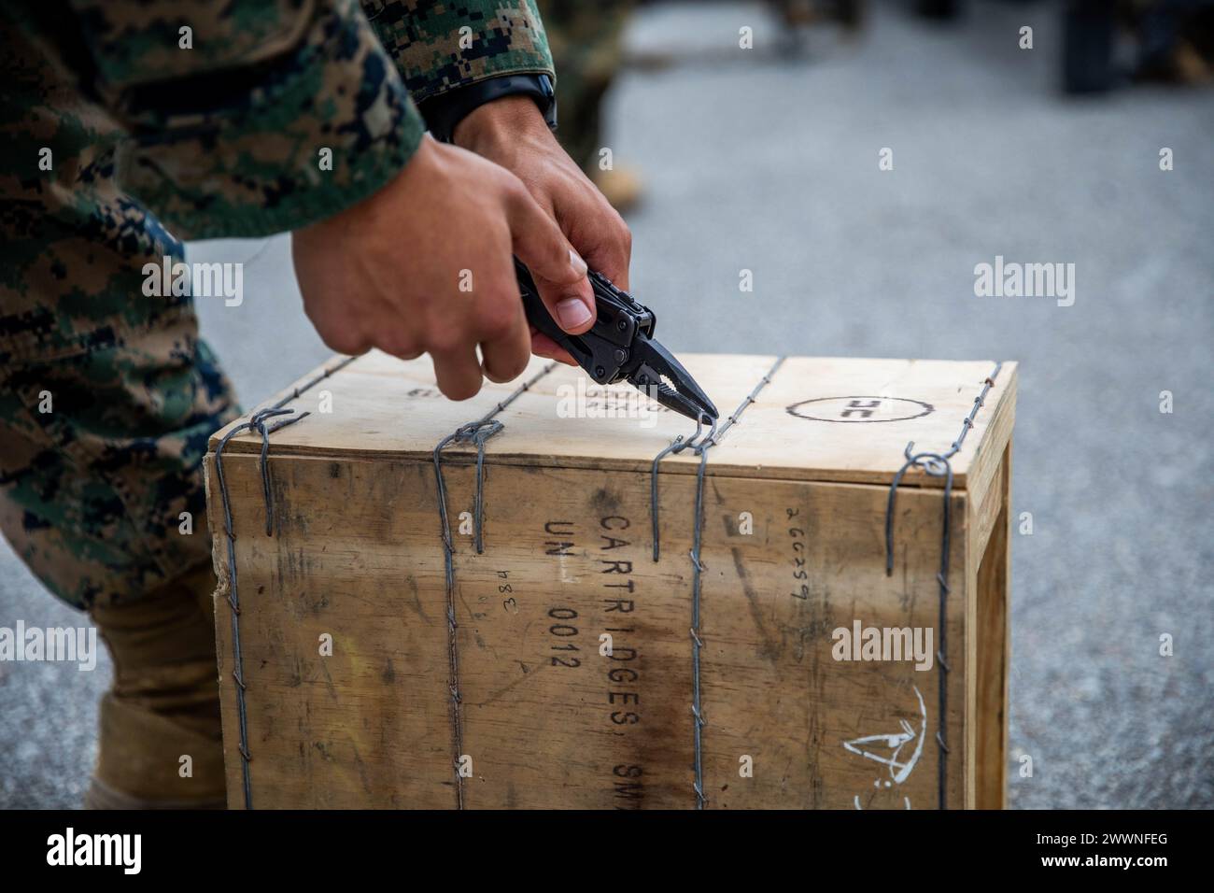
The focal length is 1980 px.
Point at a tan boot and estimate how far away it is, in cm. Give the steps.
Pixel: (161, 701)
Opposite edges: (153, 808), (170, 585)
Apparent size = √((170 - 153)² + (808 - 585)²) = 224 px
Physical size ≈ 11.2 cm
Depth = focal length × physical size / apparent size = 1980 × 11.2 / 224 = 99.0 cm
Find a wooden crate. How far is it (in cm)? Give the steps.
Pixel: (619, 590)
Opposite edges: (218, 609), (1008, 585)
Apparent size = √((1008 - 218)² + (609 - 585)²) = 790 px
Physical size ≈ 32.7 cm
Depth = focal length × physical size / apparent size = 1980 × 32.7 / 790 = 82.0 cm
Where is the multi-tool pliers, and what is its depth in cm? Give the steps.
Pixel: (622, 347)
Opposite edges: (515, 269), (716, 415)
Apparent size = √((716 - 515)² + (415 - 269)²) = 248 px
Physical size ≈ 10.5 cm
Depth = focal length × physical size / apparent size = 1980 × 10.5 / 248 = 83.8 cm
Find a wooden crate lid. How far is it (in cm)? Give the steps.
Pixel: (764, 436)
Opposite edges: (211, 443), (1012, 412)
Apparent size = √((1012 - 211)² + (443 - 412)²) = 802 px
Physical size ≈ 34.3 cm
Depth = focal length × physical size / apparent size = 1980 × 34.3 / 802 = 84.7 cm
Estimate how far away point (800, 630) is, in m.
0.786
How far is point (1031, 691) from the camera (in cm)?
114.5
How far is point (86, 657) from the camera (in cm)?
124.3
